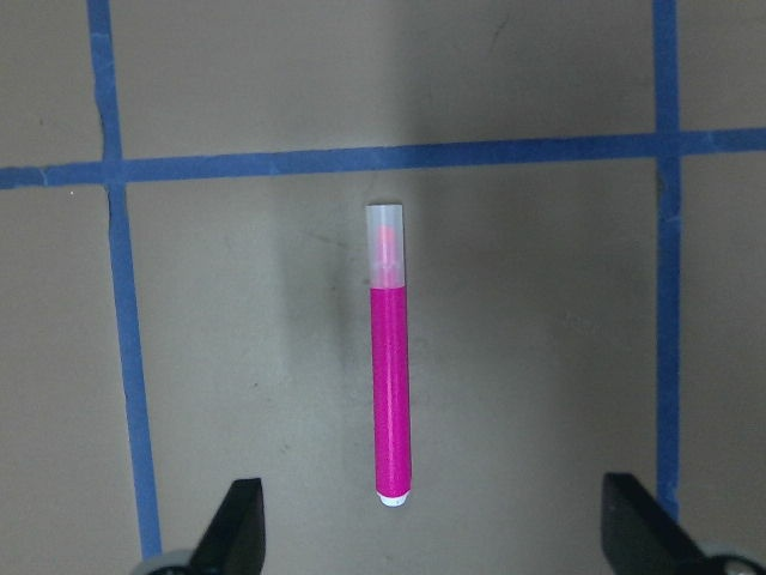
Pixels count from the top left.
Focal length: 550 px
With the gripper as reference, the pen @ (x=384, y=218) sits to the left.
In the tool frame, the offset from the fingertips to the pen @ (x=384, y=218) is 0.013 m left, 0.079 m up and 0.076 m forward.
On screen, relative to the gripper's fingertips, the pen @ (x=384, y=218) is higher.
